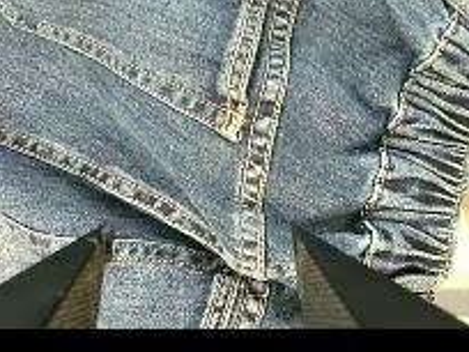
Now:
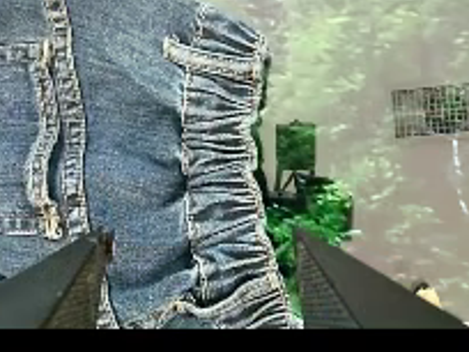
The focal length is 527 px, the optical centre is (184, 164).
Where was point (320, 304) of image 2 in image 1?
on the gripper
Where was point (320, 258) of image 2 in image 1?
on the gripper
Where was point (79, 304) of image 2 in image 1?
on the gripper
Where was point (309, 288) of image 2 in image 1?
on the gripper
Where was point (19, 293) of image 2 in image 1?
on the gripper
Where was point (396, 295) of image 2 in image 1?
on the gripper
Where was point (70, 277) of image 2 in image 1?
on the gripper
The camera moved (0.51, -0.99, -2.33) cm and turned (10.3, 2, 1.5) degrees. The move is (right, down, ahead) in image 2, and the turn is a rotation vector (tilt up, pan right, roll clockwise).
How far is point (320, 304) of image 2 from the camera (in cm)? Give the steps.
In image 1: it moves with the camera, so can't triangulate
Estimated depth ≈ 13.5 cm
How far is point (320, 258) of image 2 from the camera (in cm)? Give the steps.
In image 1: it moves with the camera, so can't triangulate
Estimated depth ≈ 13.2 cm
